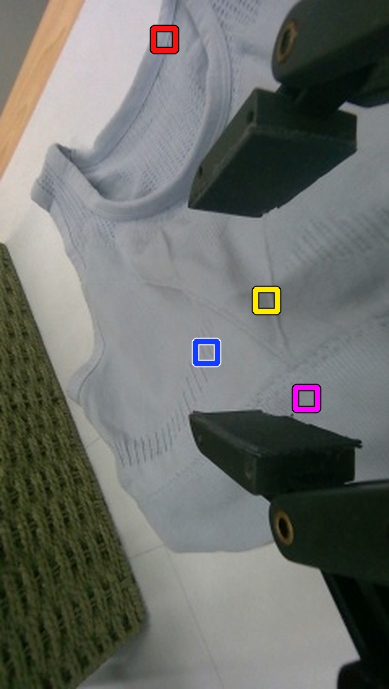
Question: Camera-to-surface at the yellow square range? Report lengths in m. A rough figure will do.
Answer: I'd say 0.19 m.

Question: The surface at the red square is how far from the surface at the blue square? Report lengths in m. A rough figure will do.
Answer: Roughly 0.21 m in a straight line.

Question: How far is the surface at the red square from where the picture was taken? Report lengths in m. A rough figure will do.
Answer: The camera is 0.24 m from the surface at the red square.

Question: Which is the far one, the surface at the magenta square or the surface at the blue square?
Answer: The surface at the blue square is the more distant one.

